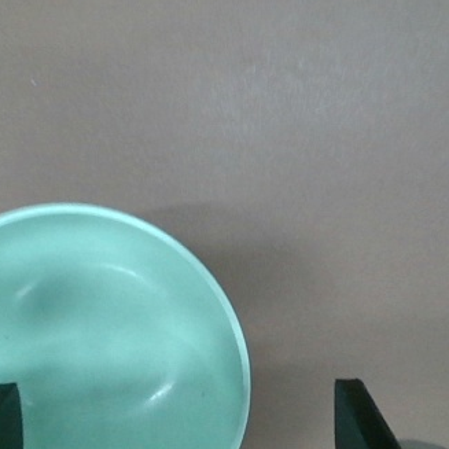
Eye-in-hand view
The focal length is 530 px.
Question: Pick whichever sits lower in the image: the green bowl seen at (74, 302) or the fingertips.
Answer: In the image, the fingertips appear lower than the green bowl seen at (74, 302).

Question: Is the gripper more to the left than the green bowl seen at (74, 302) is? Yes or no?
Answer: No.

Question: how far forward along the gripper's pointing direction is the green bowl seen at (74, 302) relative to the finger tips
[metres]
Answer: The forward offset of the green bowl seen at (74, 302) from the gripper's fingertips along the tool axis is 0.069 metres.

